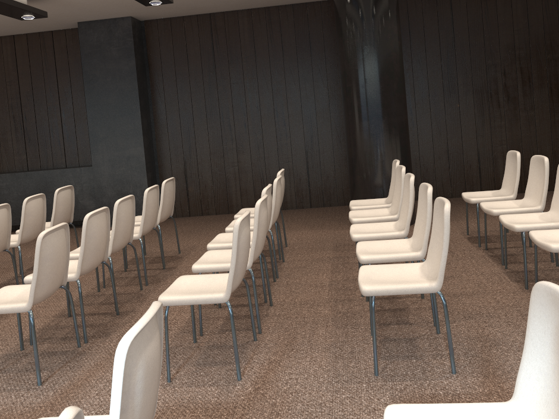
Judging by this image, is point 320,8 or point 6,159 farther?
point 6,159

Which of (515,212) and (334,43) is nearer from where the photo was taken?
(515,212)

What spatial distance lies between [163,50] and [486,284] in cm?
592

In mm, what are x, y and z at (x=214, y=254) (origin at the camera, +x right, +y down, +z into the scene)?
(-492, 334, 4015)

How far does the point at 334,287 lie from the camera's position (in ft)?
14.7

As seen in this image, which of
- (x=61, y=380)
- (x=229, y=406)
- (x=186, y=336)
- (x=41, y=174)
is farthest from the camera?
(x=41, y=174)

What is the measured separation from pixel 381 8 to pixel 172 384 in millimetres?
4662

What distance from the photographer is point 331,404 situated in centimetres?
277

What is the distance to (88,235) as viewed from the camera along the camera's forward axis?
3.80 metres

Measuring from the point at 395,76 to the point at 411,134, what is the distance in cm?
189

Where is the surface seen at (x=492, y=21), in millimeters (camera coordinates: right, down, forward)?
(3145, -2752, 7339)

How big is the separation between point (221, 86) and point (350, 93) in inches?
99.7

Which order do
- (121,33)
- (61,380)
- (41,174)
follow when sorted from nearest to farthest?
(61,380), (121,33), (41,174)

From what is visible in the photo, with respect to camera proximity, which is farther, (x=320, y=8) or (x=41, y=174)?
(x=41, y=174)

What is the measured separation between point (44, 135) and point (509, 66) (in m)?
7.31

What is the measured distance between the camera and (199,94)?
7986 mm

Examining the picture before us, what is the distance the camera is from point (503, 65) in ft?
24.4

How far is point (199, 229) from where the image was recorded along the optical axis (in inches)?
287

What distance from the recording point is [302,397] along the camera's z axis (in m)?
2.86

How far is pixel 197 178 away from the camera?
324 inches

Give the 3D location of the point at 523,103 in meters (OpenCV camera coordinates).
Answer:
(3.61, -1.56, 7.52)

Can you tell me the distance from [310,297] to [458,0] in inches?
213

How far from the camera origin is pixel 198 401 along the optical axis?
2.92m
